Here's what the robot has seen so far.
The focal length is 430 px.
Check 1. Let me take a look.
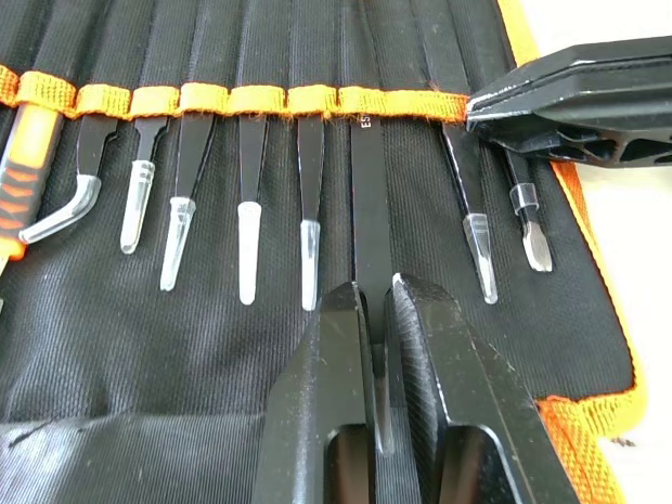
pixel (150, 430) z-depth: 8.8 centimeters.
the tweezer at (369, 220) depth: 11.5 centimeters.
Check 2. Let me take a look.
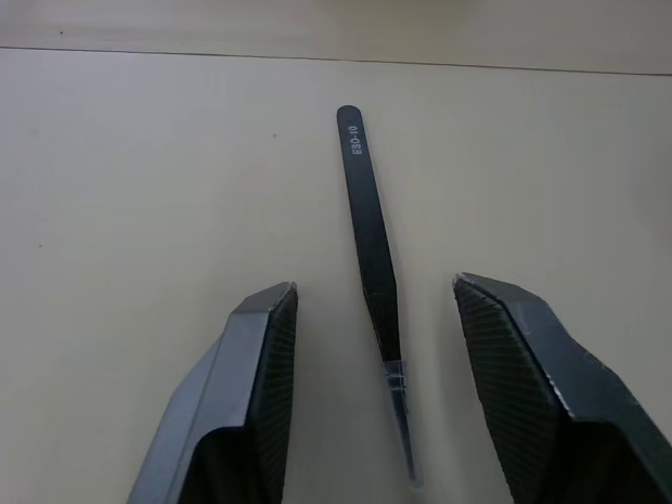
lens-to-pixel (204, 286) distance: 10.6 centimeters.
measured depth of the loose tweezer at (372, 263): 10.8 centimeters.
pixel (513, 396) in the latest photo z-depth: 6.8 centimeters.
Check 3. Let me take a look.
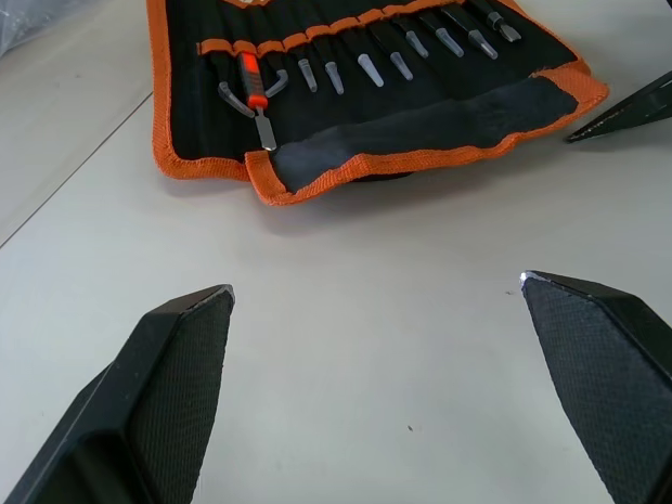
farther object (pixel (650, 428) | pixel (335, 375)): Pixel (335, 375).
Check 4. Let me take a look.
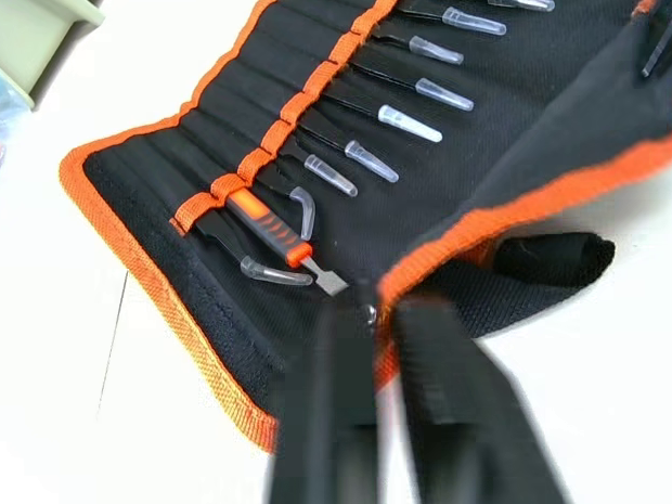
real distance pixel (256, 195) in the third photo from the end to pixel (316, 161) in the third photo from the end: 2.1 centimeters.
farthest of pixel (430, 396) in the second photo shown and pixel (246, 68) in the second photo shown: Pixel (246, 68) in the second photo shown.
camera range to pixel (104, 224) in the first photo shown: 11.1 centimeters.
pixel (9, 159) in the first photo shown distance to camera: 10.7 centimeters.
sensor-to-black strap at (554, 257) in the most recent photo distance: 11.4 centimeters.
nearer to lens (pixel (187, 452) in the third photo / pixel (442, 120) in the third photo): Pixel (187, 452) in the third photo.
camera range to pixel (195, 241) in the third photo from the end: 11.2 centimeters.
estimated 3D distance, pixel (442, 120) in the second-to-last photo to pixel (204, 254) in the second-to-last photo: 11.0 centimeters.
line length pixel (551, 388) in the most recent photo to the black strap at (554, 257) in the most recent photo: 3.4 centimeters.
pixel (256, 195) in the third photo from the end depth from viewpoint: 12.0 centimeters.
